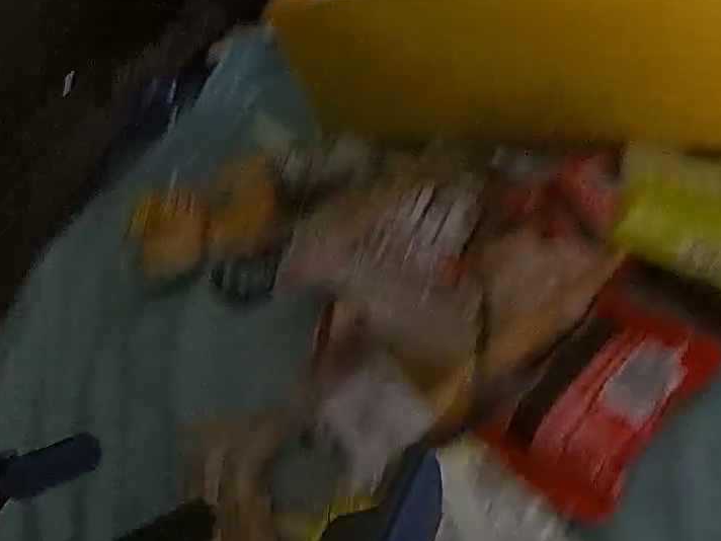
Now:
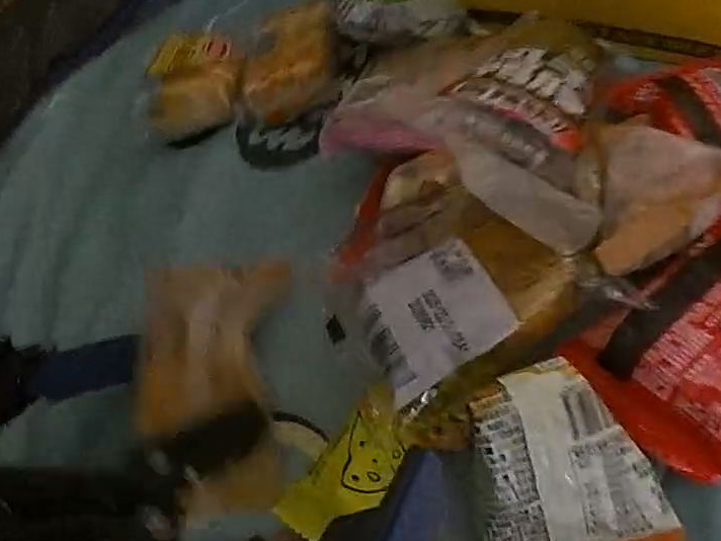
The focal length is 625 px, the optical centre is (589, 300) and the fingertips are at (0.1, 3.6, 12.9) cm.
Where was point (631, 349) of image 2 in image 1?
[531, 420]
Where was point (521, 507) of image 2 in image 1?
out of view
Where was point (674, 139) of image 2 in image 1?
[546, 245]
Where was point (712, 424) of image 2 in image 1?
[593, 476]
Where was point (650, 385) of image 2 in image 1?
[545, 449]
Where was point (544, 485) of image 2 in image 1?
[469, 537]
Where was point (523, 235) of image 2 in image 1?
[427, 348]
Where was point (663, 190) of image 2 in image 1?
[535, 294]
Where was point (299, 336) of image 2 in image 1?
[283, 455]
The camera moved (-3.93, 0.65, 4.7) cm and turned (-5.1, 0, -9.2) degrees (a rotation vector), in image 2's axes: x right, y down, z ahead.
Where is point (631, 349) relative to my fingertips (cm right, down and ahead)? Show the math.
Same point in image 1: (531, 420)
Lens distortion: small
With the camera's turn undone = (531, 420) rotated by (5.1, 0, 9.2) degrees = (518, 353)
Parallax in x = 518 - 631 = -113 px
Pixels from centre = 518 - 589 = -71 px
Depth = (focal length * move right - pixels from centre * move ahead) / parallax = (625 * (-3.93) - (-71) * 4.7) / (-113) = (-2456.25 - (-333.7)) / (-113) = -2122.55 / (-113) = 18.8 cm
Right of the camera = (x - centre x) * depth / focal length = (631 - 589) * 18.8 / 625 = 1.3 cm
Down from the camera = (y - centre y) * depth / focal length = (349 - 300) * 18.8 / 625 = 1.5 cm
Offset = (right, down, depth) - fingertips = (1.3, 1.5, 18.8) - (0.1, 3.6, 12.9) = (1.2, -2.1, 5.9) cm
If I closed now, would that point be between the fingertips? no
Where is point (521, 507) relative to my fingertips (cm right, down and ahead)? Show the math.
Same point in image 1: out of view, so can't triangulate
Depth by eye ~ 15.0 cm
Right of the camera ~ -1.7 cm
Down from the camera ~ 5.2 cm
Offset = (right, down, depth) - fingertips = (-1.7, 5.2, 15.0) - (0.1, 3.6, 12.9) = (-1.8, 1.6, 2.1) cm
If I closed now, would that point be between the fingertips? no
